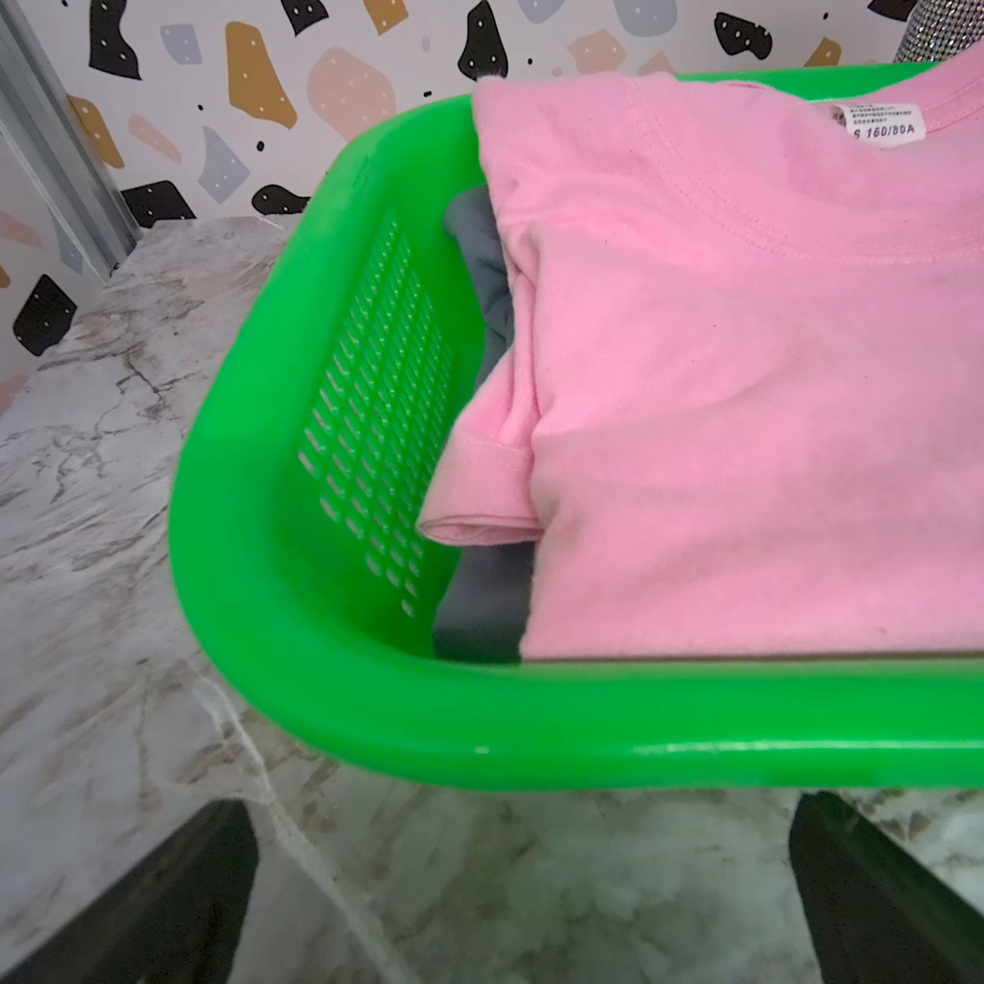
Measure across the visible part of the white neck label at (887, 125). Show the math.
Real size ≈ 3.2 cm
Opposite edges: (841, 125), (926, 125)
Size in the image = 926 − 841 = 85 px
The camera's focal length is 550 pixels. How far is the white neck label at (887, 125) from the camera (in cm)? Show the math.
Depth = focal length × real size / size in the image = 550 × 3.2 / 85 = 20.7 cm
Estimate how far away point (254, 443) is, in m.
0.118
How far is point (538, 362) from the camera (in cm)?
16.2
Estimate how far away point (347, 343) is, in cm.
16.2
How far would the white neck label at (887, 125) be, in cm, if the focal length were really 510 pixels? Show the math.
Depth = focal length × real size / size in the image = 510 × 3.2 / 85 = 19.2 cm
